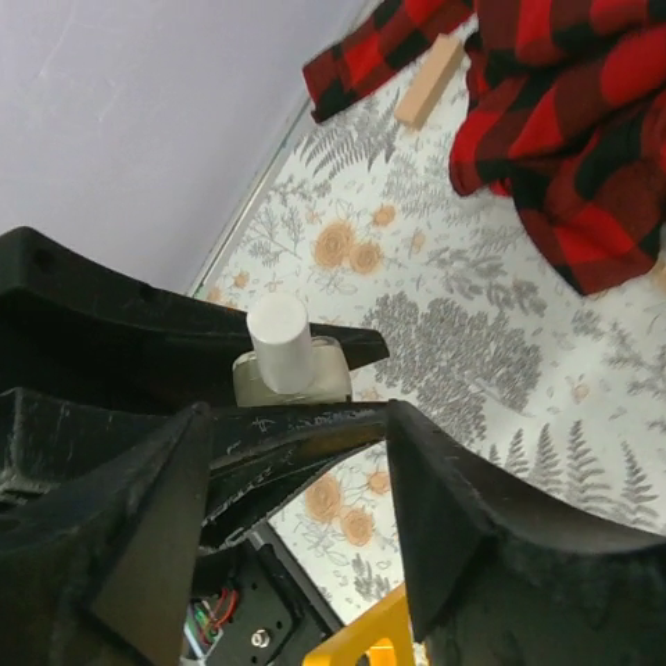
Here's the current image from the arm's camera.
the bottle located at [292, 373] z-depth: 17.3cm
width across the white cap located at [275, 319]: 1.5cm
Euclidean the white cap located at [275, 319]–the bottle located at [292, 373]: 1.9cm
